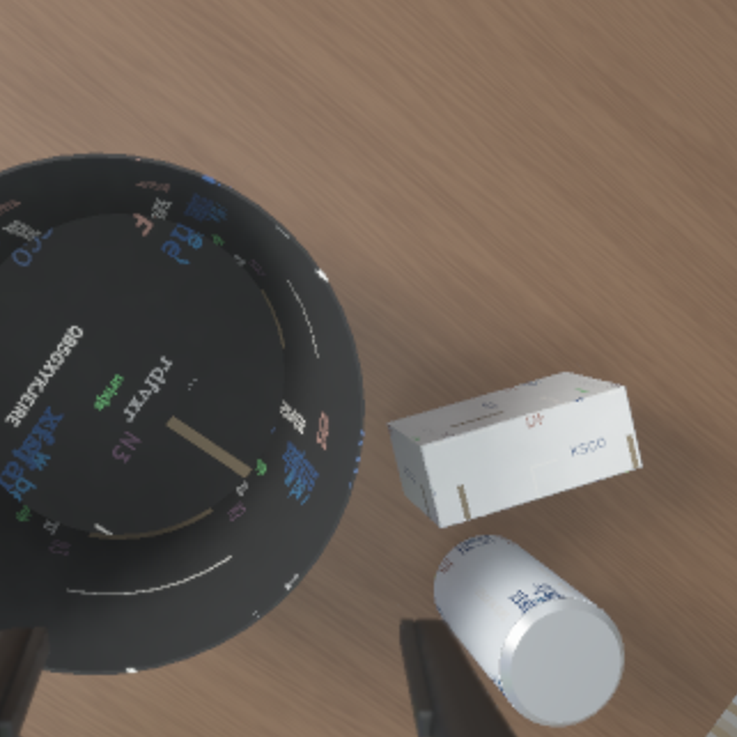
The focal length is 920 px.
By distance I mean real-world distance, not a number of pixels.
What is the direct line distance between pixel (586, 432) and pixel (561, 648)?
Approximately 4.5 inches.
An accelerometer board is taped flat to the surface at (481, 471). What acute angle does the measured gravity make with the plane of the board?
Approximately 90°.
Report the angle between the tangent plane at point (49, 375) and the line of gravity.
Approximately 90°.
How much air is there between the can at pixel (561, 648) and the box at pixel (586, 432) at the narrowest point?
Approximately 1.5 inches.
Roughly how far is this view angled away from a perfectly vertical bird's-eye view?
Approximately 14°.
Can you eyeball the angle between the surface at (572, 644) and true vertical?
Approximately 90°.
